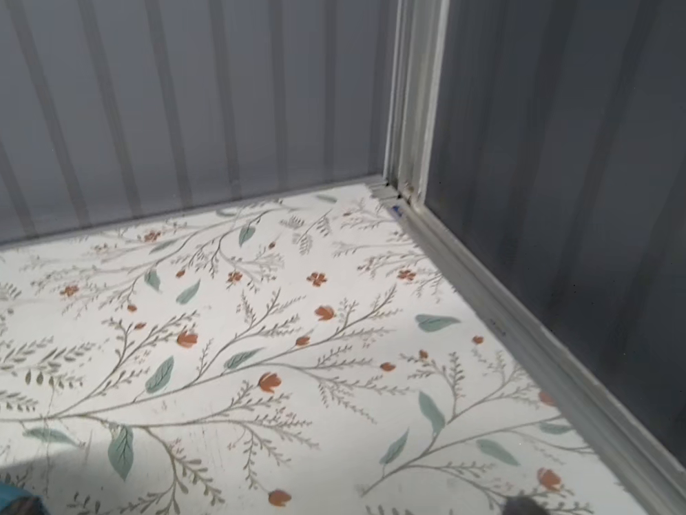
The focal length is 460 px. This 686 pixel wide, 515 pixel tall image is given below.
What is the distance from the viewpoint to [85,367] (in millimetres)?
308

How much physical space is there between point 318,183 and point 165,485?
1.239 ft

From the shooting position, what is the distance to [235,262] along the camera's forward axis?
408mm

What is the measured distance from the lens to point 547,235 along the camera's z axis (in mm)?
401

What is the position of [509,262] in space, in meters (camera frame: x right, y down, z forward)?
(0.147, 0.004, 0.452)

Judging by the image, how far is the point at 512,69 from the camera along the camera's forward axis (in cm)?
40.1

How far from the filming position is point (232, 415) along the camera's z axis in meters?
0.286

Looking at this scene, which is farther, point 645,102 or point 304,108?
point 304,108

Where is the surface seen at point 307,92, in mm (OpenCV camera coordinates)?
(-42, -165, 495)

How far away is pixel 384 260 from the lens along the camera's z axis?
41.6cm

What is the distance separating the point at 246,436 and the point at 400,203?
326 mm

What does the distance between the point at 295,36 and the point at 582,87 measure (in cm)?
25.9

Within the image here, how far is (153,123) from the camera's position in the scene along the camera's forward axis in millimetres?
449

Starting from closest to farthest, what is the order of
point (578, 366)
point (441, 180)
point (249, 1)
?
point (578, 366)
point (249, 1)
point (441, 180)

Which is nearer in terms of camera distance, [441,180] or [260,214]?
[260,214]

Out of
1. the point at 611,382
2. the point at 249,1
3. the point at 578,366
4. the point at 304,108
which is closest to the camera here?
the point at 611,382

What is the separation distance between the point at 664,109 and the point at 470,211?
0.209m

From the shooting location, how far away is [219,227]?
0.452 meters

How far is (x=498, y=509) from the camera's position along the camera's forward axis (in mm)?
253

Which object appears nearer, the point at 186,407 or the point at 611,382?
the point at 186,407

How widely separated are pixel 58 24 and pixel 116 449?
341 millimetres

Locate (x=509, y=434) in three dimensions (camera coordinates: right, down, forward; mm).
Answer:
(94, 97, 288)

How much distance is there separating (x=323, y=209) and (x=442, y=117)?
0.155 m
